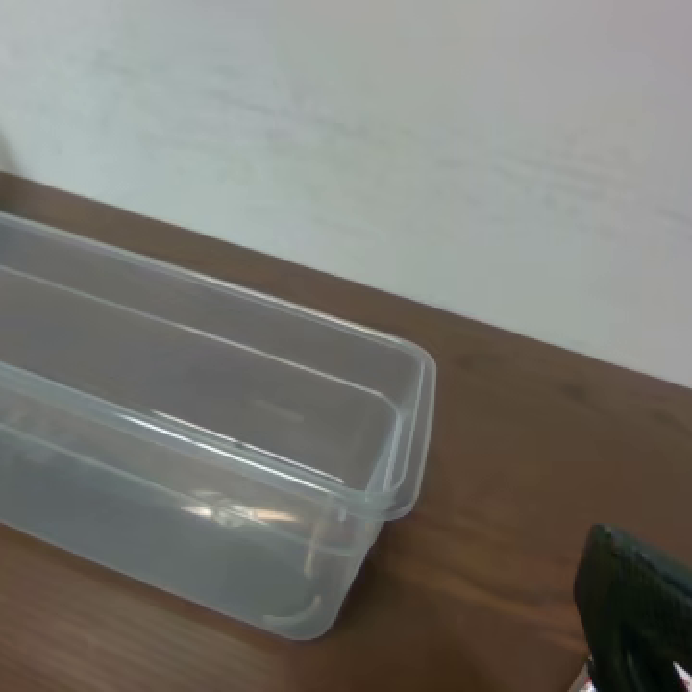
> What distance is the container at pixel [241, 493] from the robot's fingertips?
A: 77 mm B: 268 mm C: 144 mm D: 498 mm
C
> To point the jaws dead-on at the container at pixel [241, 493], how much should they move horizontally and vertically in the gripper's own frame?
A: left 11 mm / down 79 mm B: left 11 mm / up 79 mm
A
